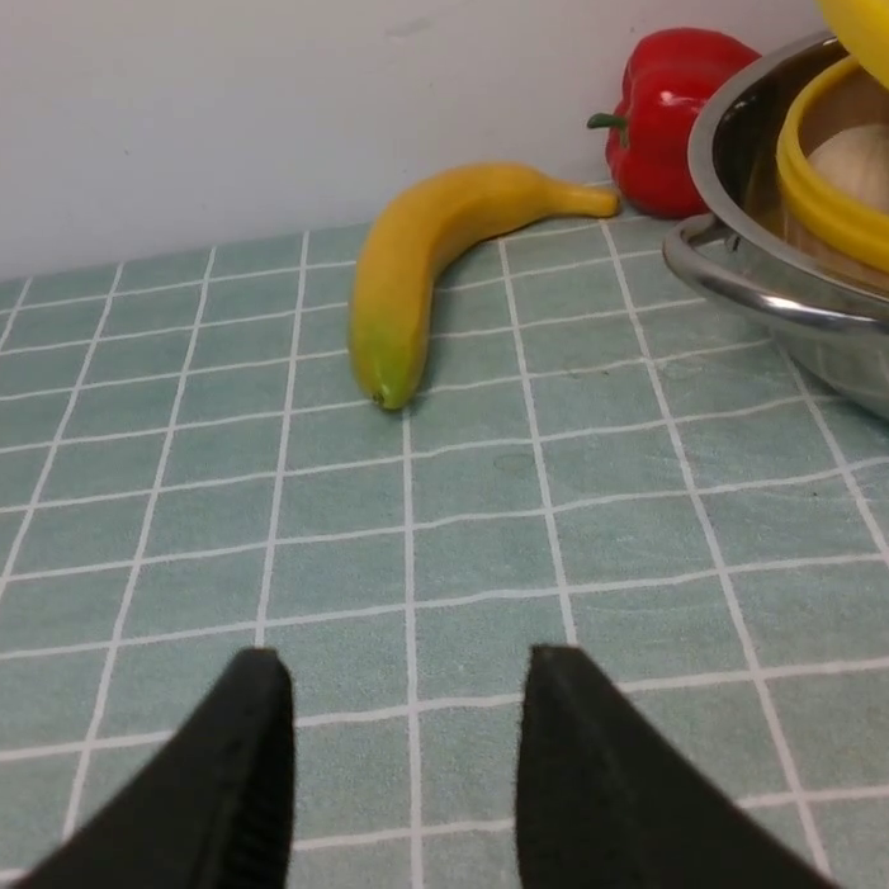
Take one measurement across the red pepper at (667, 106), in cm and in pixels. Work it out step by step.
Physical size ≈ 7.7 cm
Endpoints: (633, 205), (694, 29)
Size in the image = sqrt((694 - 633)^2 + (205 - 29)^2) = 186 px
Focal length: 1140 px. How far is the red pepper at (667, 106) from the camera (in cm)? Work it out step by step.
Depth = focal length * physical size / size in the image = 1140 * 7.7 / 186 = 47.2 cm
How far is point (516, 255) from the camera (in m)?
0.505
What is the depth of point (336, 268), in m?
0.523
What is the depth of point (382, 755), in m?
0.303
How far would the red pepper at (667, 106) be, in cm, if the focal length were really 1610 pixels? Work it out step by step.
Depth = focal length * physical size / size in the image = 1610 * 7.7 / 186 = 66.7 cm
